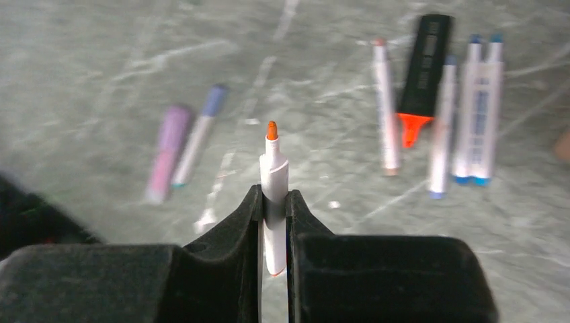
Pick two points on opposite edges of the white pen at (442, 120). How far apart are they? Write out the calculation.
Real span ≈ 11.3 cm
Opposite edges: (435, 198), (449, 55)
Apparent span = √((449 − 435)² + (198 − 55)²) = 144 px
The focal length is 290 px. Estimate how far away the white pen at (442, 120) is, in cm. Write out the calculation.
Distance = focal length × real span ÷ apparent span = 290 × 11.3 ÷ 144 = 22.8 cm
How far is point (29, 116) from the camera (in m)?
0.387
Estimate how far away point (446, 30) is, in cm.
21.0
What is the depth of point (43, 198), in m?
0.417
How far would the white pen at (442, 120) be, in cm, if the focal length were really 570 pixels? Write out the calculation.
Distance = focal length × real span ÷ apparent span = 570 × 11.3 ÷ 144 = 44.7 cm
